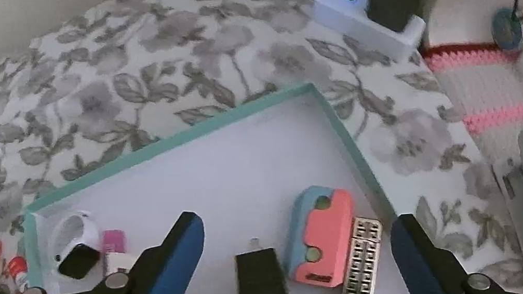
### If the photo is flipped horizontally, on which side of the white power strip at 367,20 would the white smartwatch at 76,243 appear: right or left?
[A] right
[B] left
[A] right

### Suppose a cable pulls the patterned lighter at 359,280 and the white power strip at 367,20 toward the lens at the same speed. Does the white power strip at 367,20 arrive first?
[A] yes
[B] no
[B] no

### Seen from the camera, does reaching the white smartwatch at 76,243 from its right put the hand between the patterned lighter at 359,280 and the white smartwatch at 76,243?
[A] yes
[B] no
[A] yes

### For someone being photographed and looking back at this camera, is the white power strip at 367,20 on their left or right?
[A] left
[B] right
[A] left

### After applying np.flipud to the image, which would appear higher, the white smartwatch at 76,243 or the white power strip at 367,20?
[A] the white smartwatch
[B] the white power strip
[A] the white smartwatch

